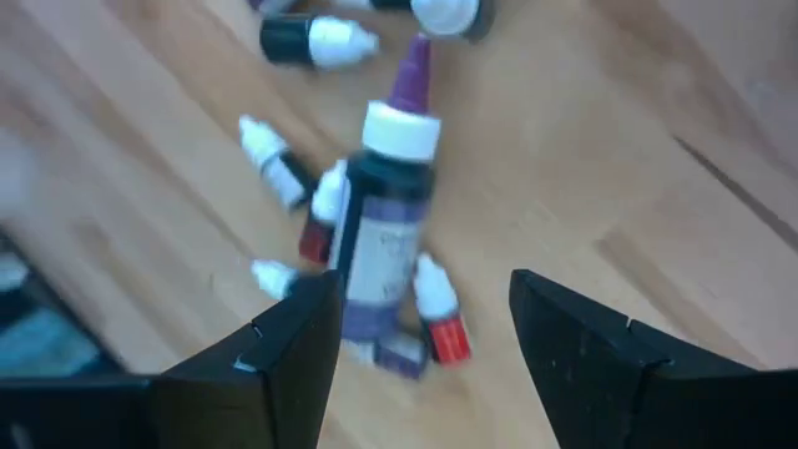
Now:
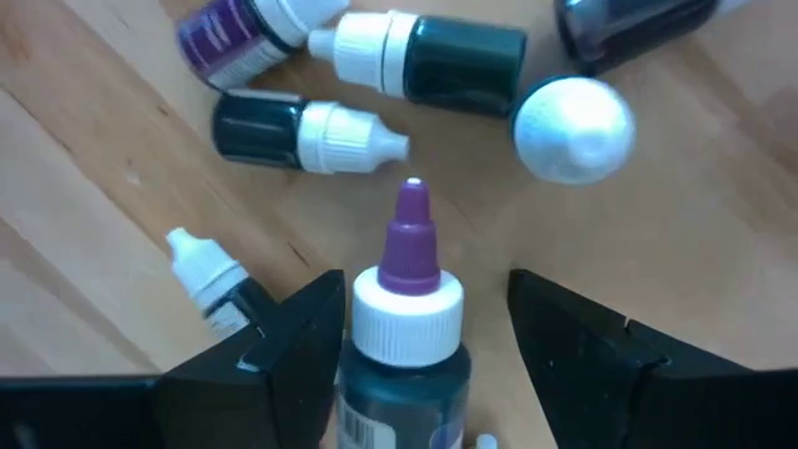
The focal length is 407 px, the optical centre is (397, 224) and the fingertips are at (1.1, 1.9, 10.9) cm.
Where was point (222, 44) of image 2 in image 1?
out of view
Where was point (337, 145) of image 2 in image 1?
[332, 42]
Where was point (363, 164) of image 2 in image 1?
[350, 54]
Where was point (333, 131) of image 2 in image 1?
[329, 33]
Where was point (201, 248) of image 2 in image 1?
[258, 127]
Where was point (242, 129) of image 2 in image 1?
[277, 38]
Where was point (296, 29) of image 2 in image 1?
out of view
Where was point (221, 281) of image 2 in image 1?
[269, 147]
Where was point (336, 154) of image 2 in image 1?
[332, 49]
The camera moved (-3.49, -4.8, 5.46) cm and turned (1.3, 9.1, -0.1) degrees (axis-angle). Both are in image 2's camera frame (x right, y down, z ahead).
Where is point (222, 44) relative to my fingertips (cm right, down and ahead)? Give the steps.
Same point in image 1: out of view, so can't triangulate
Depth ≈ 9.5 cm
Right of the camera = (x - centre x) · depth / focal length = (222 - 397) · 9.5 / 407 = -4.1 cm
Down from the camera = (y - centre y) · depth / focal length = (44 - 224) · 9.5 / 407 = -4.2 cm
Offset = (right, down, depth) - fingertips = (-4.1, -4.2, 9.5) - (1.1, 1.9, 10.9) = (-5.2, -6.1, -1.4) cm
Would the fingertips close on that exact spot? no
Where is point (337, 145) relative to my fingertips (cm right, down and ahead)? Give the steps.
Same point in image 1: (332, 42)
Lens distortion: small
With the camera's turn undone = (332, 42) rotated by (-1.3, -9.1, 0.1) degrees = (265, 46)
Disparity in y = 46 - 145 = -99 px
Pixels from centre = 46 - 224 = -178 px
Depth = (focal length · move down - pixels from centre · move ahead) / disparity = (407 · (-4.8) - (-178) · 5.46) / (-99) = (-1953.6 - (-971.88)) / (-99) = -981.72 / (-99) = 9.9 cm
Right of the camera = (x - centre x) · depth / focal length = (337 - 397) · 9.9 / 407 = -1.5 cm
Down from the camera = (y - centre y) · depth / focal length = (145 - 224) · 9.9 / 407 = -1.9 cm
Offset = (right, down, depth) - fingertips = (-1.5, -1.9, 9.9) - (1.1, 1.9, 10.9) = (-2.6, -3.8, -1.0) cm
Would the fingertips close on that exact spot? no
